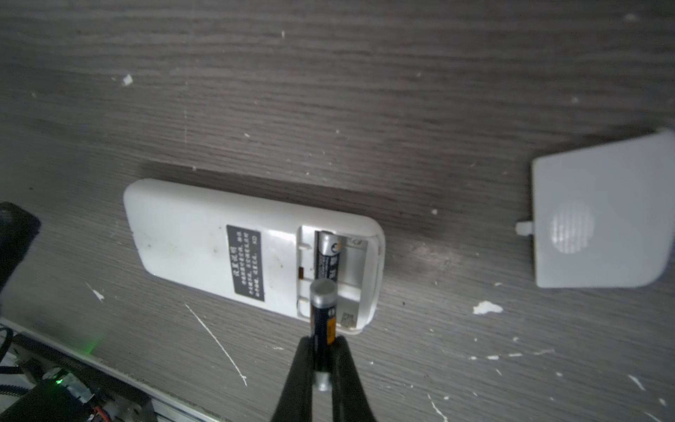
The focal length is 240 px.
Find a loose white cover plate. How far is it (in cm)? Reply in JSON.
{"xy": [602, 219], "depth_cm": 7.7}
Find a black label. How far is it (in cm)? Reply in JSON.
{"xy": [244, 263], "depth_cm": 10.9}
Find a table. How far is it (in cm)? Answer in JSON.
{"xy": [365, 91], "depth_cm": 8.6}
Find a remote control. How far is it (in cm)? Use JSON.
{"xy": [190, 234], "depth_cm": 11.3}
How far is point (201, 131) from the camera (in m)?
0.11
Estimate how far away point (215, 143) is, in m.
0.11
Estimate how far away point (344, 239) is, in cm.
9.7
